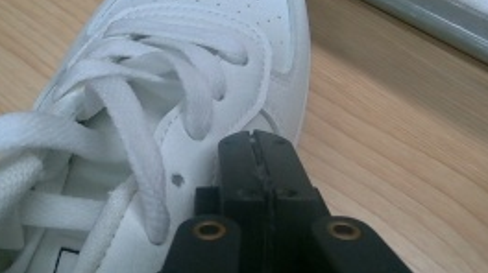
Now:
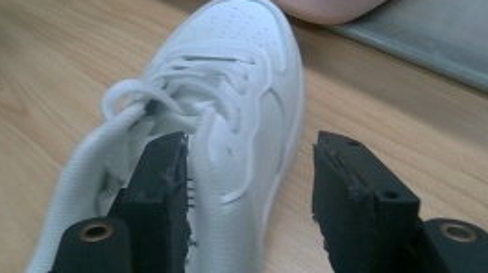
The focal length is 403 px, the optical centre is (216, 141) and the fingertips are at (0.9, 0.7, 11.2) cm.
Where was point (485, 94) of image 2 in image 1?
[467, 57]
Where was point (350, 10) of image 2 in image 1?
out of view
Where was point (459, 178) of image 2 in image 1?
[433, 168]
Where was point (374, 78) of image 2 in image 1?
[337, 30]
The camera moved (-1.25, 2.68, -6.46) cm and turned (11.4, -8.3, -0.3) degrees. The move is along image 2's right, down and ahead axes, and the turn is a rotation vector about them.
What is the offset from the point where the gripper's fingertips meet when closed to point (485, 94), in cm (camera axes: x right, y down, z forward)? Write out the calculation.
In image 1: (467, 57)
Lens distortion: small
With the camera's turn undone = (467, 57) rotated by (-11.4, 8.3, 0.3) degrees = (550, 135)
Parallax in x = 550 - 485 = 65 px
Pixels from centre = 550 - 216 = 334 px
Depth = (focal length * move right - pixels from centre * move ahead) / parallax = (403 * (-1.25) - 334 * (-6.46)) / 65 = (-503.75 - (-2157.64)) / 65 = 1653.89 / 65 = 25.4 cm
Right of the camera = (x - centre x) * depth / focal length = (485 - 216) * 25.4 / 403 = 17.0 cm
Down from the camera = (y - centre y) * depth / focal length = (94 - 141) * 25.4 / 403 = -3.0 cm
Offset = (right, down, depth) - fingertips = (17.0, -3.0, 25.4) - (0.9, 0.7, 11.2) = (16.1, -3.7, 14.2) cm
Between the fingers? no
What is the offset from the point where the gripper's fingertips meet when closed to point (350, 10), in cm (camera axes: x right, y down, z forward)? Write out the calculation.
In image 1: out of view, so can't triangulate
Depth by eye ≈ 29.1 cm
Right of the camera = (x - centre x) * depth / focal length = (350 - 216) * 29.1 / 403 = 9.7 cm
Down from the camera = (y - centre y) * depth / focal length = (10 - 141) * 29.1 / 403 = -9.5 cm
Offset = (right, down, depth) - fingertips = (9.7, -9.5, 29.1) - (0.9, 0.7, 11.2) = (8.8, -10.2, 17.9) cm
Between the fingers? no
